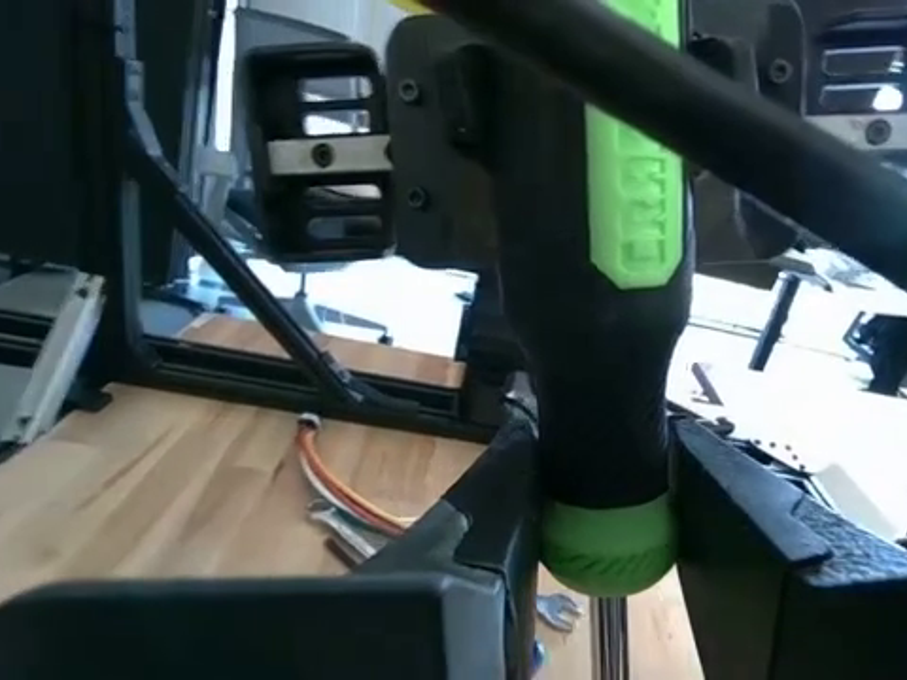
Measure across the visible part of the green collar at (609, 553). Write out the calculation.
Actual size ~ 1.4 cm
Edges: (606, 508), (613, 596)
Size in the image = sqrt((613 - 606)**2 + (596 - 508)**2) = 88 px
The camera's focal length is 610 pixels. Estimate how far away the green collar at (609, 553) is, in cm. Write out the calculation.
Depth = focal length * actual size / size in the image = 610 * 1.4 / 88 = 9.7 cm
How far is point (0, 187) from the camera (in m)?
2.076
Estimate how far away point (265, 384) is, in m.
0.612
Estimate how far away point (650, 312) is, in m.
0.083
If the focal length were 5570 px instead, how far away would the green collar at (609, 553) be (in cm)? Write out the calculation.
Depth = focal length * actual size / size in the image = 5570 * 1.4 / 88 = 88.6 cm
